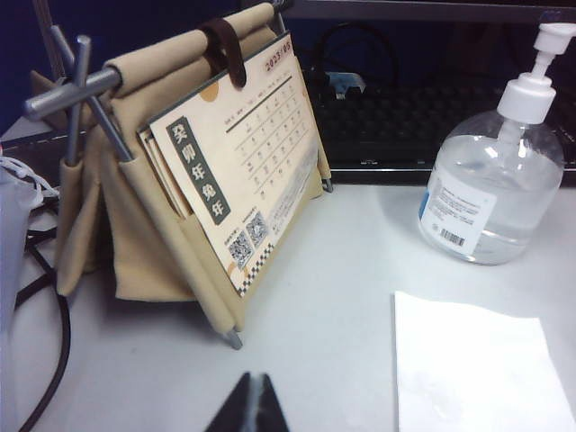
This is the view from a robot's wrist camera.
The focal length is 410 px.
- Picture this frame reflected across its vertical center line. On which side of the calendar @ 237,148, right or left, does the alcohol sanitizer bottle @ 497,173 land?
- Left.
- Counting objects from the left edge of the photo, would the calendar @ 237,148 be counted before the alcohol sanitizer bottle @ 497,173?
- Yes.
